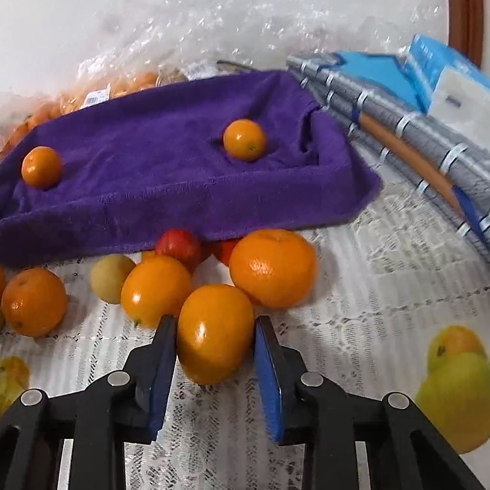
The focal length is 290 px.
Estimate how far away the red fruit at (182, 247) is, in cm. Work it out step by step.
Physical size ≈ 2.4 cm
Endpoints: (161, 237), (201, 257)
Size in pixels = √((201 - 161)² + (257 - 237)²) = 45 px
Depth = focal length × physical size / size in pixels = 290 × 2.4 / 45 = 15.5 cm
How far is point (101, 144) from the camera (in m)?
0.29
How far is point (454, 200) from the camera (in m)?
0.13
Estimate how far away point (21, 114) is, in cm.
34.6
